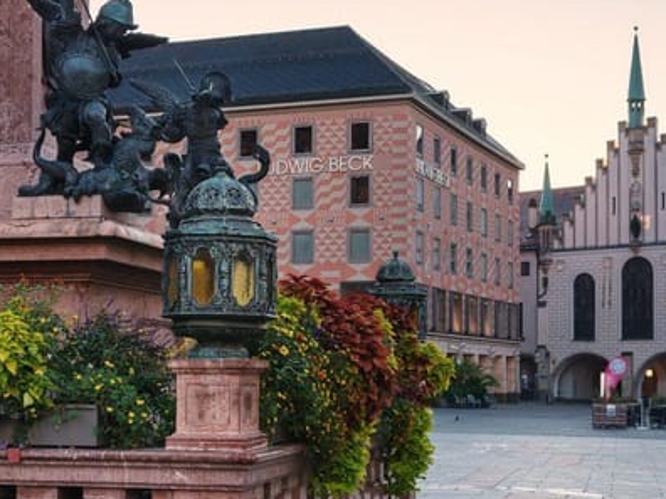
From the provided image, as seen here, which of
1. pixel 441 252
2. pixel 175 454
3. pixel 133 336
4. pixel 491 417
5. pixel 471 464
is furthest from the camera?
pixel 441 252

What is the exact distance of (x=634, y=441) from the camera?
3611 centimetres

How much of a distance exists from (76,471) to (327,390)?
1.67 m

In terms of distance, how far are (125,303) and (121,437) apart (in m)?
2.51

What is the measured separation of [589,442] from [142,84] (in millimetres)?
27433

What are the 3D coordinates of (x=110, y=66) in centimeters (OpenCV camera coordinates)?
(-147, -121, 861)

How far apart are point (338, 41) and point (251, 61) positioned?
496 cm

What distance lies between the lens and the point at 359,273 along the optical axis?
6487 centimetres

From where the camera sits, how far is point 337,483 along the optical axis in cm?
774

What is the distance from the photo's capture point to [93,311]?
868cm

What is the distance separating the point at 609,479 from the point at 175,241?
15.7 meters

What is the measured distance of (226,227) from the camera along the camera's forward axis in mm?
6646

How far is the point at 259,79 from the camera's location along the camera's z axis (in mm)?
68842

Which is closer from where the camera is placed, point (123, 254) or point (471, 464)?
point (123, 254)

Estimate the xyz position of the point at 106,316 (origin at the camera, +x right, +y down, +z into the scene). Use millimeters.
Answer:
(-1357, 403, 7850)

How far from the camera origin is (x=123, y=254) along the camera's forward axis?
8607mm

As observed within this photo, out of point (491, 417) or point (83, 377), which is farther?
point (491, 417)

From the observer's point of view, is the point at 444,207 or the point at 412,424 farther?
the point at 444,207

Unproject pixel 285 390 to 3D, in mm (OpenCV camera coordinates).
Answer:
(-264, 774, 7200)

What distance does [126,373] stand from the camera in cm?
726

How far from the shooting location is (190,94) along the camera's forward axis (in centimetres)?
1024

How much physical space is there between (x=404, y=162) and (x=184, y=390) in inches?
2283

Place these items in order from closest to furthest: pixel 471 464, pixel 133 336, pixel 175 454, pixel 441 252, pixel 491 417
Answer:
1. pixel 175 454
2. pixel 133 336
3. pixel 471 464
4. pixel 491 417
5. pixel 441 252
